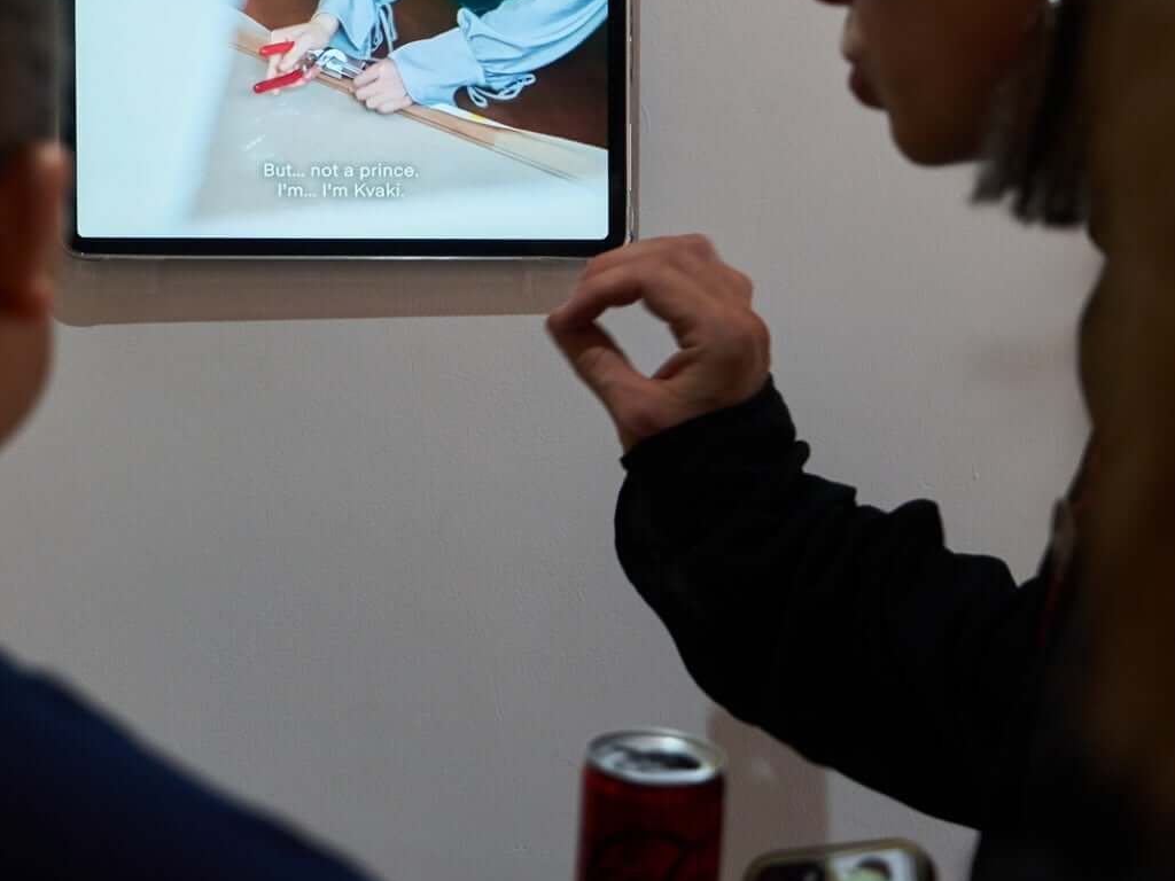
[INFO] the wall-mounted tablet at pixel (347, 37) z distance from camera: 136.1 cm
